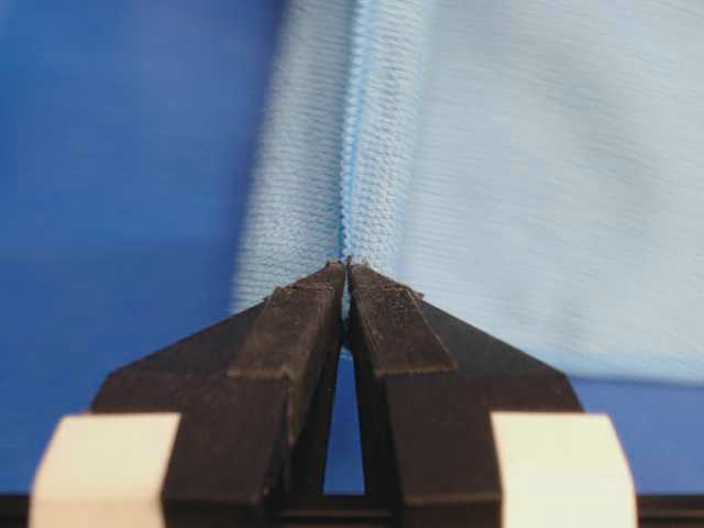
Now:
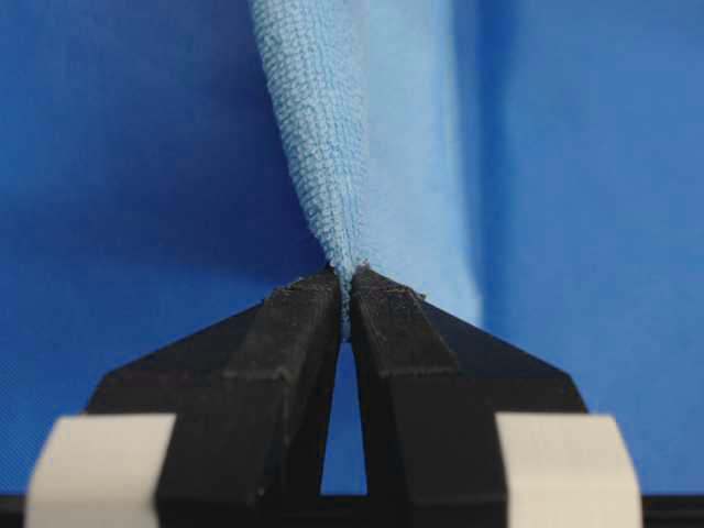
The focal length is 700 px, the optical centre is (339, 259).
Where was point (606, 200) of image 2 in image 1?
out of view
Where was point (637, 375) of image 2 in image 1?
out of view
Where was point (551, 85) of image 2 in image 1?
out of view
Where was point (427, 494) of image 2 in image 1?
on the gripper
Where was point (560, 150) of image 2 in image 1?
out of view
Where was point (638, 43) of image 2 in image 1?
out of view
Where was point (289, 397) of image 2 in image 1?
on the gripper
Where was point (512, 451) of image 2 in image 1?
on the gripper
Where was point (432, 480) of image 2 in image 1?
on the gripper
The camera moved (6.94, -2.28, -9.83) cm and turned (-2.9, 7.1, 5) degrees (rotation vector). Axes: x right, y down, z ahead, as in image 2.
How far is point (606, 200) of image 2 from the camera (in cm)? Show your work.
Same point in image 1: out of view, so can't triangulate
Depth ~ 31.4 cm
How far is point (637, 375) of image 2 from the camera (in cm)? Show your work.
Same point in image 1: out of view, so can't triangulate
Depth ~ 30.8 cm
